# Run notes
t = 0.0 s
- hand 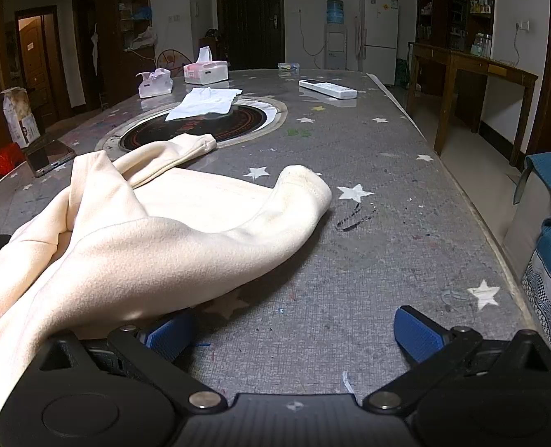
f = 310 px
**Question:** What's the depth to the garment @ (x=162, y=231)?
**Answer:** Approximately 12cm

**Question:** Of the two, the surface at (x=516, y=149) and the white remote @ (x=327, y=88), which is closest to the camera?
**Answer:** The white remote @ (x=327, y=88)

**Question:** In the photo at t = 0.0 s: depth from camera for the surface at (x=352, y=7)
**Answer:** Approximately 363cm

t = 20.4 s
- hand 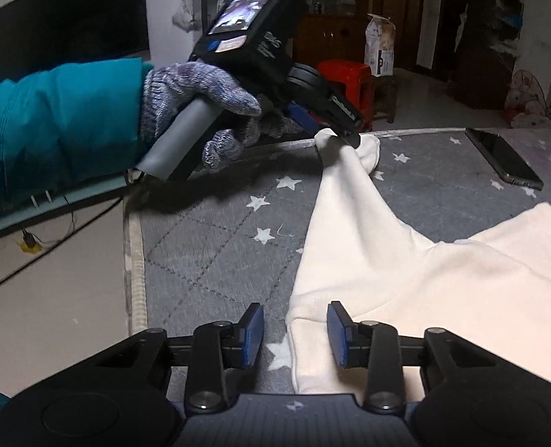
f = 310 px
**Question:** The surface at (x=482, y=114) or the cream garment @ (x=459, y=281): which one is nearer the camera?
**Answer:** The cream garment @ (x=459, y=281)

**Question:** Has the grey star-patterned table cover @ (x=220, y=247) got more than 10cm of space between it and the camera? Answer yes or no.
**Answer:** Yes

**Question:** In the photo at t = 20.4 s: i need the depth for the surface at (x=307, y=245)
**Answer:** Approximately 21cm

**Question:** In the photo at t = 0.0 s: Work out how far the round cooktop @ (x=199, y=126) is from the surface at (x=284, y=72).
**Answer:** Approximately 51cm

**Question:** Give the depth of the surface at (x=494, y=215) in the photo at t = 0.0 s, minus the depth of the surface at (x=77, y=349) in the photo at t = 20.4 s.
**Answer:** 56cm

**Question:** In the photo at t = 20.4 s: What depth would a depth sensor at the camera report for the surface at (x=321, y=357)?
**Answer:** Approximately 14cm

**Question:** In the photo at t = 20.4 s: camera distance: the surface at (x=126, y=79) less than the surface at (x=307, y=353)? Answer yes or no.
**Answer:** No

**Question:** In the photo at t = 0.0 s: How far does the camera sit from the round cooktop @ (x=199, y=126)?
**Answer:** Approximately 44cm

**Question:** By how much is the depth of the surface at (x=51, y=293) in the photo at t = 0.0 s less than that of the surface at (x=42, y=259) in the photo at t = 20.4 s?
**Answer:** 100cm

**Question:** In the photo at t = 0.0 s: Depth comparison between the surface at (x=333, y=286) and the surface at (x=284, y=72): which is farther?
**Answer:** The surface at (x=284, y=72)

